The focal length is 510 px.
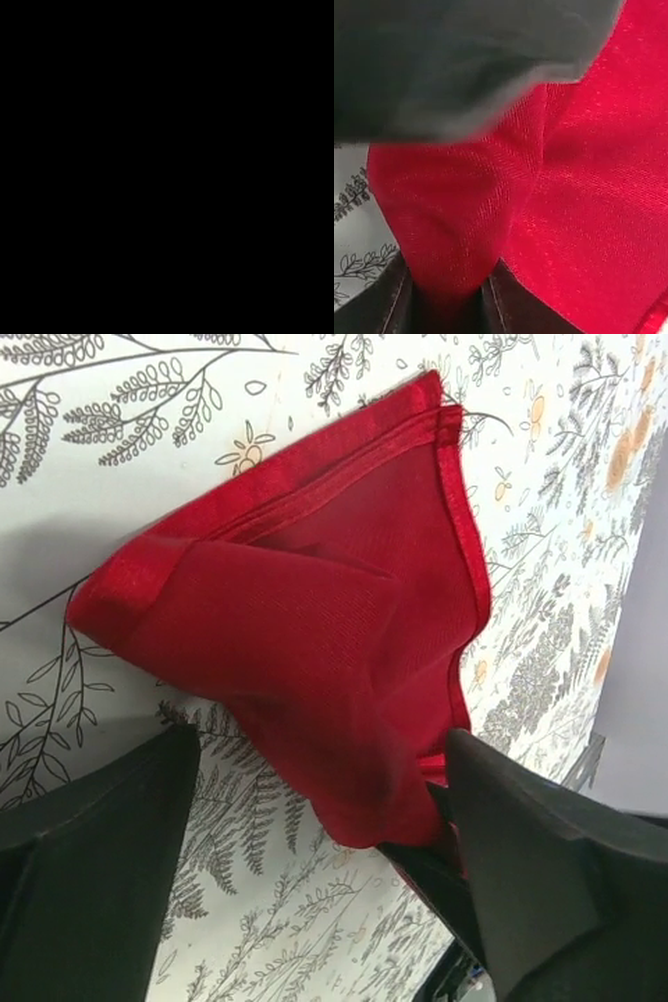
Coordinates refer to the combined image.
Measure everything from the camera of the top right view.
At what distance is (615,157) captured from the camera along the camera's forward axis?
0.152 metres

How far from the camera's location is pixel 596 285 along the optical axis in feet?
0.547

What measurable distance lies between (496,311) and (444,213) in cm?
2.5

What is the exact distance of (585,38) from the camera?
83mm

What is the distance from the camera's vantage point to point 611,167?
15.2 centimetres

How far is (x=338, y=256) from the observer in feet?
0.473

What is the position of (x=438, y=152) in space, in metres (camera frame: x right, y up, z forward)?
(-0.013, 0.003, 0.107)

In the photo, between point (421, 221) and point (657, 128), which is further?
point (657, 128)

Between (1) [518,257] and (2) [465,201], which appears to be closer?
(2) [465,201]

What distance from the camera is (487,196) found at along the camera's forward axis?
4.29 inches

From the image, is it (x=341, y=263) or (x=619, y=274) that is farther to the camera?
(x=619, y=274)

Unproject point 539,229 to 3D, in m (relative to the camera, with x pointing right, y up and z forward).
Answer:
(0.011, -0.019, 0.153)

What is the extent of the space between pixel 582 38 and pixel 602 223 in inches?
3.43

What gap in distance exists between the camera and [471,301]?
4.38 inches

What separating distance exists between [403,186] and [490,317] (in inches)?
1.37

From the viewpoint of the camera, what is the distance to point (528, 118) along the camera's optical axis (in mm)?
116

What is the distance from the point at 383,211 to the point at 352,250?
0.037 metres
